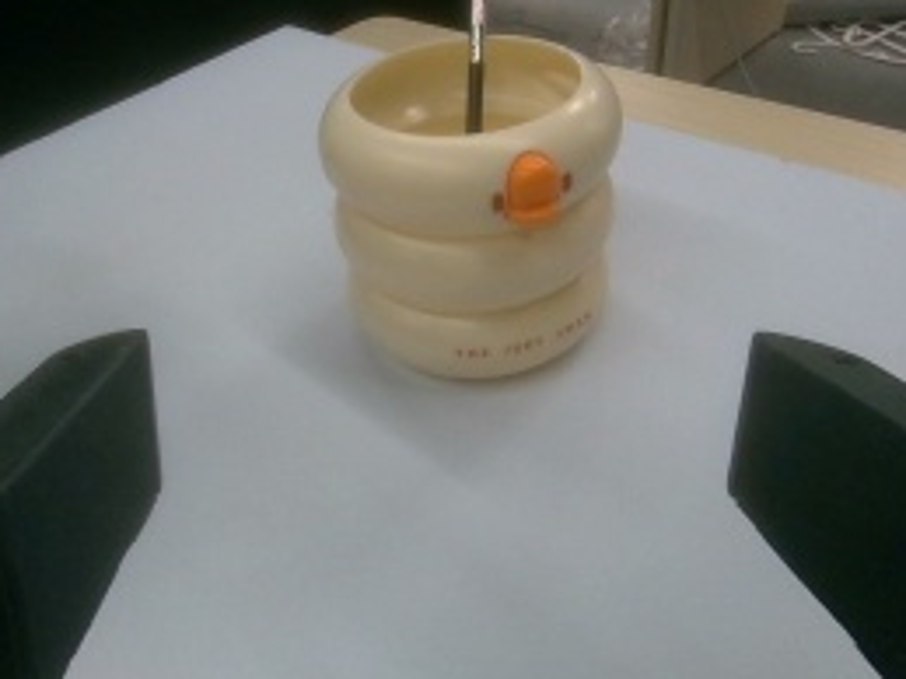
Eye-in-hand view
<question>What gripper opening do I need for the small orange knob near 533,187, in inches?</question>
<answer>0.7</answer>
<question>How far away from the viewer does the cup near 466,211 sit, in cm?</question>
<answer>23.1</answer>
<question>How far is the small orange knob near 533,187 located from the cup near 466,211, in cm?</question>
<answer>2.1</answer>
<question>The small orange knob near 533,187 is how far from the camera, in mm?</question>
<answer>224</answer>
